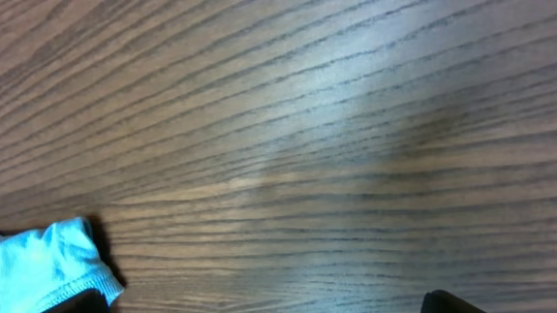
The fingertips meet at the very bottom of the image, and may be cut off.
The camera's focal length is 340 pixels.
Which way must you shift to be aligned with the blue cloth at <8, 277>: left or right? Easy: left.
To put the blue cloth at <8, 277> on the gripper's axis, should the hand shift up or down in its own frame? It's down in the gripper's frame.
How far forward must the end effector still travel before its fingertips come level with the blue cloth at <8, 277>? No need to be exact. Still 0.09 m.
